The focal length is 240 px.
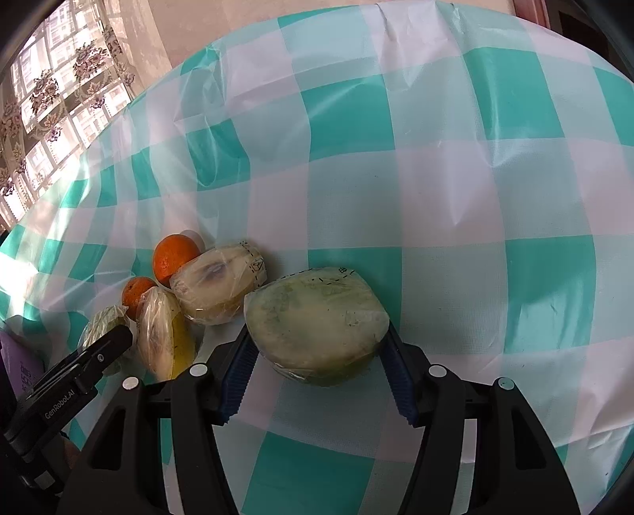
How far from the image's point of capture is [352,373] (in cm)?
9.4

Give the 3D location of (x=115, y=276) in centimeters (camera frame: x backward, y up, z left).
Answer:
(-21.9, -1.7, 24.7)

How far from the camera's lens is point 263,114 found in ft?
0.488

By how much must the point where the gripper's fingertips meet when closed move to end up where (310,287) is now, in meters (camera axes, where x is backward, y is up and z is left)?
(0.014, 0.024, 0.005)

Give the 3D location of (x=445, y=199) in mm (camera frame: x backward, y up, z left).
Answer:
(-116, 34, -68)

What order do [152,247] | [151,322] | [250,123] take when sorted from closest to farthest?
[151,322], [250,123], [152,247]

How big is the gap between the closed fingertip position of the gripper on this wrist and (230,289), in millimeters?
56

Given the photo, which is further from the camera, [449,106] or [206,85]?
[206,85]

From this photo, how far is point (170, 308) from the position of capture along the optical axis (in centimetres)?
12.1

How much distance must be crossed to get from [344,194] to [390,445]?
13.9 cm

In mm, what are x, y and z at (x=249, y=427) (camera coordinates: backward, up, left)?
(-106, -90, 38)

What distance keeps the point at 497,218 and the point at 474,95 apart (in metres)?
0.071

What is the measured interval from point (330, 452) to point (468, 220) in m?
0.135

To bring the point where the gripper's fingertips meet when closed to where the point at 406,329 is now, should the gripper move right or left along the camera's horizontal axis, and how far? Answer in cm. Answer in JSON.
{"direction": "right", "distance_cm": 4.4}

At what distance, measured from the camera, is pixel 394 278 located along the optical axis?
4.98 inches

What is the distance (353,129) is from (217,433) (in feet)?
0.654

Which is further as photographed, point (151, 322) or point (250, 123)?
point (250, 123)

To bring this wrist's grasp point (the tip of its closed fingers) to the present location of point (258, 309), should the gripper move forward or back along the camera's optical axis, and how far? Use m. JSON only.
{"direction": "back", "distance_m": 0.023}

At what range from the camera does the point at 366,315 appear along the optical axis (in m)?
0.102

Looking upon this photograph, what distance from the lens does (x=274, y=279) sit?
163 millimetres

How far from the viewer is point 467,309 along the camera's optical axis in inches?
4.06

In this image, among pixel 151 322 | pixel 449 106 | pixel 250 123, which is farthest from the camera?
pixel 250 123

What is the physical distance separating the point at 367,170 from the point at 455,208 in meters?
0.055

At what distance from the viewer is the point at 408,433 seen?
0.088 meters

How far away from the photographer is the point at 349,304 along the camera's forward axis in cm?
10.7

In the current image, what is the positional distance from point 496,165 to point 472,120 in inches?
1.11
